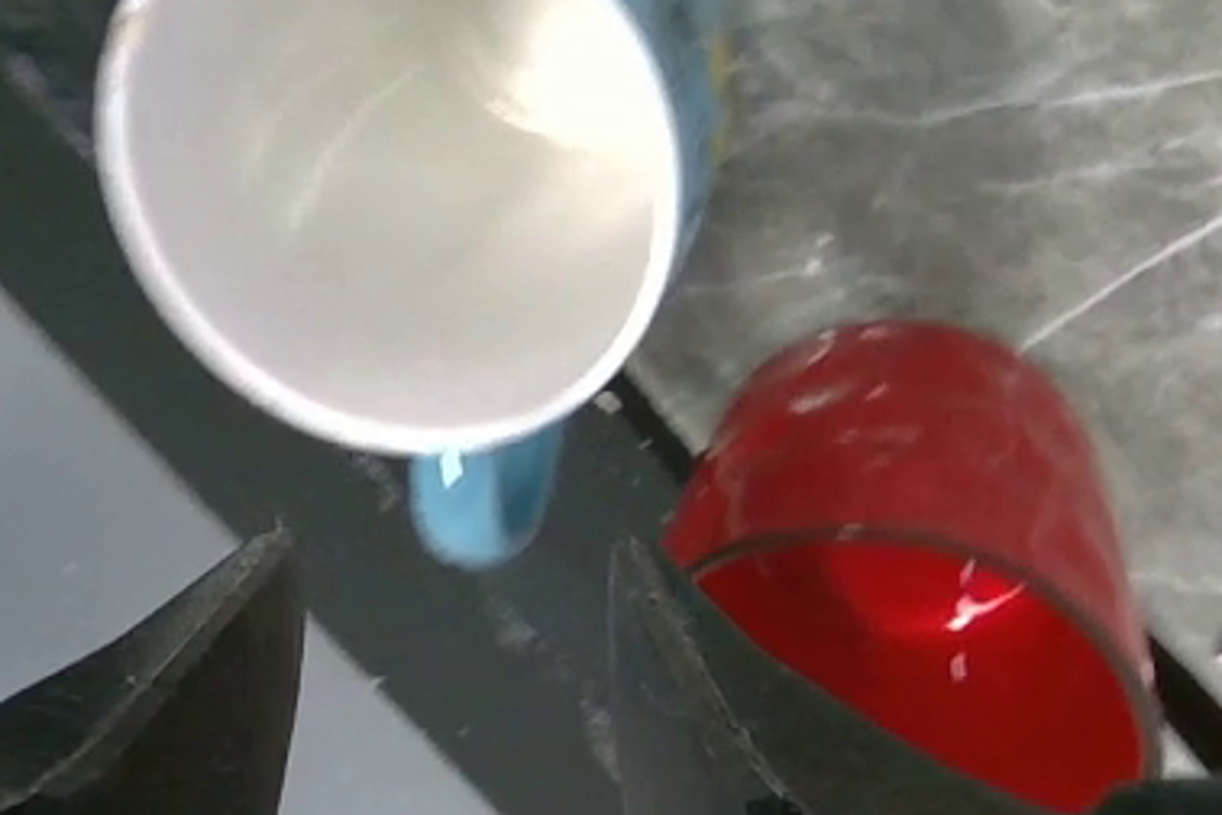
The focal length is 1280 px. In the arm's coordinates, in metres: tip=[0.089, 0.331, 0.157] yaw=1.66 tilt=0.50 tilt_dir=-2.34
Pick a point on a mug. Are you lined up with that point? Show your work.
Mug: pixel (528, 30)
Spot straight below the gripper: (545, 423)
Error right in the picture ≈ -0.036 m
Error up in the picture ≈ 0.031 m
Picture right, in the arm's axes = (cos(yaw), sin(yaw)) = (cos(1.66), sin(1.66)) = (-0.089, 0.996)
Picture up, in the arm's axes = (-sin(yaw), cos(yaw)) = (-0.996, -0.089)
Move = error right × picture right + error up × picture up = -0.036 × (-0.089, 0.996) + 0.031 × (-0.996, -0.089) = (-0.028, -0.039) m
Goal = tip + move = (0.089, 0.331) + (-0.028, -0.039) = (0.061, 0.292) m
Distance to move = √((-0.028)² + (-0.039)²) = 0.048 m
Lined up (within 0.02 m)? 0.048 ≥ 0.02, so no
